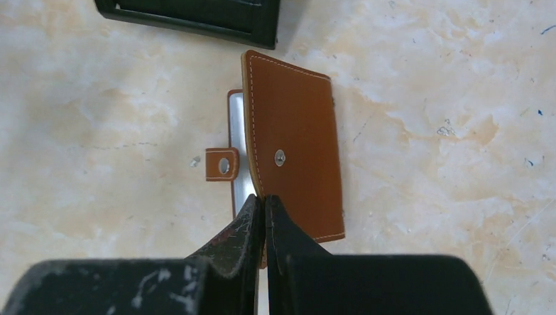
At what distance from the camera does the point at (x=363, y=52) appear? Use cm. 21.5 cm
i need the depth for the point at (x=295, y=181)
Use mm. 161 mm
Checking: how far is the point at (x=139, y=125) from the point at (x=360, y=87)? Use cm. 16.0 cm
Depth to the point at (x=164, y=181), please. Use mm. 217 mm
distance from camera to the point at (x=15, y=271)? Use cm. 21.9 cm
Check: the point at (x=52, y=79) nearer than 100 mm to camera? No
